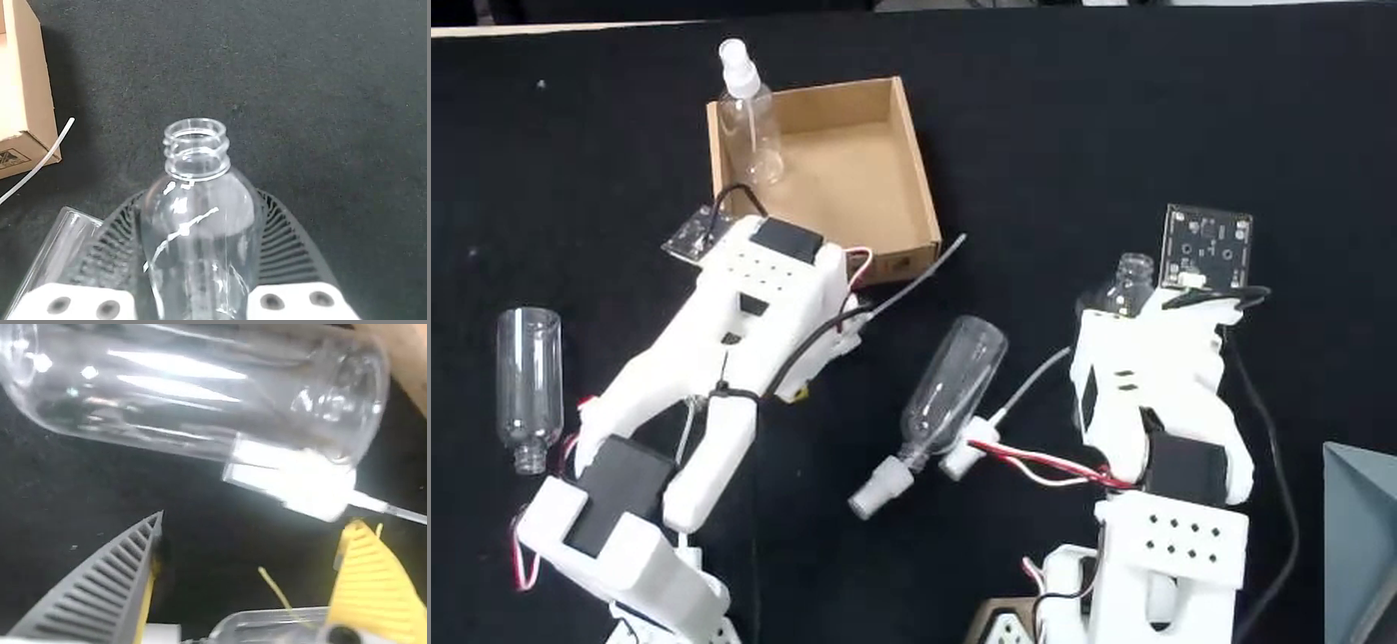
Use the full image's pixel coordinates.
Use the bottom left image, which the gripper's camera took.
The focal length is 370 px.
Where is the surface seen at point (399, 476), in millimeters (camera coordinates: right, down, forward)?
(75, -3, 152)

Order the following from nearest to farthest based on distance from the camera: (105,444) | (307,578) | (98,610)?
1. (98,610)
2. (105,444)
3. (307,578)

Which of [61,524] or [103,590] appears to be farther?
[61,524]

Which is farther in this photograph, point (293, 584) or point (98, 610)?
point (293, 584)

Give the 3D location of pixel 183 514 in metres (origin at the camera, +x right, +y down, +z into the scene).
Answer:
(-0.013, 0.013, 0.161)

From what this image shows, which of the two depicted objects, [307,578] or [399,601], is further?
[307,578]

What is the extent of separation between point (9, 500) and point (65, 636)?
0.275ft

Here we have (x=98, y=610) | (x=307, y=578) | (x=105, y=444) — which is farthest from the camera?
(x=307, y=578)

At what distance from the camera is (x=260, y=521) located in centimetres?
16.2

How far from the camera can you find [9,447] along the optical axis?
0.478ft

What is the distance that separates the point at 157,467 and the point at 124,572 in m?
0.044

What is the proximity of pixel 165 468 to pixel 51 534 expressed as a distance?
2.52 inches

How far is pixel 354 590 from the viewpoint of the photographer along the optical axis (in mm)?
118

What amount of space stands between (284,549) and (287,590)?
2.5 centimetres

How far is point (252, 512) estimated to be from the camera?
0.160m

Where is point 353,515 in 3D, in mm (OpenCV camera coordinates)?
(60, 13, 160)

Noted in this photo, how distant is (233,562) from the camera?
0.174 meters

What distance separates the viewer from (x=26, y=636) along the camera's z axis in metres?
0.094

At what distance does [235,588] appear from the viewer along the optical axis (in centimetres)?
18.2

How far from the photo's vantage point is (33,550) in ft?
0.567

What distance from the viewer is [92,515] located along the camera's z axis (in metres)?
0.161

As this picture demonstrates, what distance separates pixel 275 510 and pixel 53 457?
9.4 centimetres

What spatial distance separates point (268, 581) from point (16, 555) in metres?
0.120
